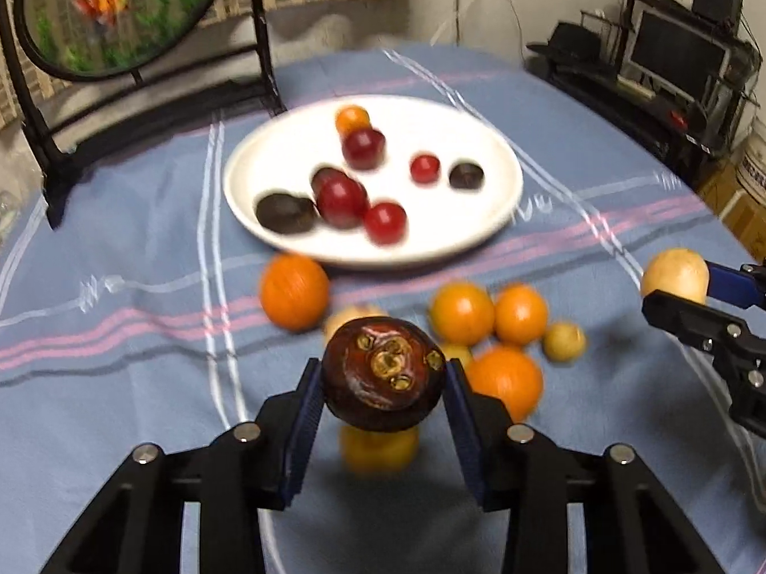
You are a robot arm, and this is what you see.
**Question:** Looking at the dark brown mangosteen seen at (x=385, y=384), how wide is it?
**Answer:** 3.9 centimetres

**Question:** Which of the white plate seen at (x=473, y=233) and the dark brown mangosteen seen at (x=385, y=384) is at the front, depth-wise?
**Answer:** It's the dark brown mangosteen.

